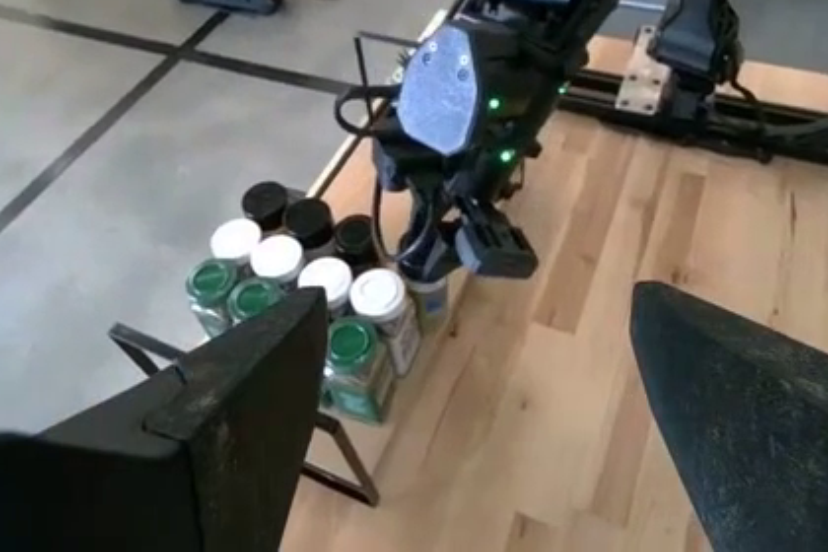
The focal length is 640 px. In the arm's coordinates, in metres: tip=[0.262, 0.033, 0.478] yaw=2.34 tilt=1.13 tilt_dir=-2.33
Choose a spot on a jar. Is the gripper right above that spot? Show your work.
Jar: pixel (381, 302)
Spot straight below the gripper: below the image
Offset right in the image ≈ -0.068 m
Offset up in the image ≈ 0.238 m
Image right, in the arm's axes = (cos(yaw), sin(yaw)) = (cos(2.34), sin(2.34)) = (-0.696, 0.718)
Image up, in the arm's axes = (-sin(yaw), cos(yaw)) = (-0.718, -0.696)
Move = offset right · image right + offset up · image up = -0.068 · (-0.696, 0.718) + 0.238 · (-0.718, -0.696) = (-0.124, -0.214) m
Target = tip + move = (0.262, 0.033) + (-0.124, -0.214) = (0.138, -0.181) m
Distance to move = √((-0.124)² + (-0.214)²) = 0.247 m
Lined up (within 0.02 m)? 0.247 ≥ 0.02, so no
